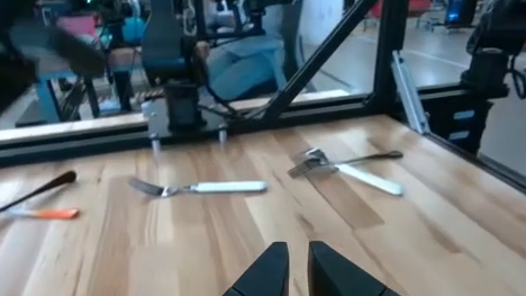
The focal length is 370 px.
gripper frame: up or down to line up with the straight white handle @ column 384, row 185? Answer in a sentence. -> In the gripper's frame, the vertical direction toward the straight white handle @ column 384, row 185 is down.
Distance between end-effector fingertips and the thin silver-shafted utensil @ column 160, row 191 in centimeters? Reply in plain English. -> Distance from the fingertips to the thin silver-shafted utensil @ column 160, row 191: 38.3 centimeters.
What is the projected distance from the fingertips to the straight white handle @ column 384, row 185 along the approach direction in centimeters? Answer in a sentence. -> The approach depth from the fingertips to the straight white handle @ column 384, row 185 is about 32.8 centimeters.
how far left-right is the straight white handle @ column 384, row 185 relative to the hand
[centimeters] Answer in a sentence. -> The horizontal offset in the image from the tool tip to the straight white handle @ column 384, row 185 is 13.1 centimeters to the right.
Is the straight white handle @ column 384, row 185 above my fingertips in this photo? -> Yes.
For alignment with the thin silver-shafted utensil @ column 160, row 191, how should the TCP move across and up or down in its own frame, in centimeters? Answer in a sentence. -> Aligning the claw with the thin silver-shafted utensil @ column 160, row 191 in the gripper frame takes 14.9 centimeters to the left and 9.8 centimeters down.
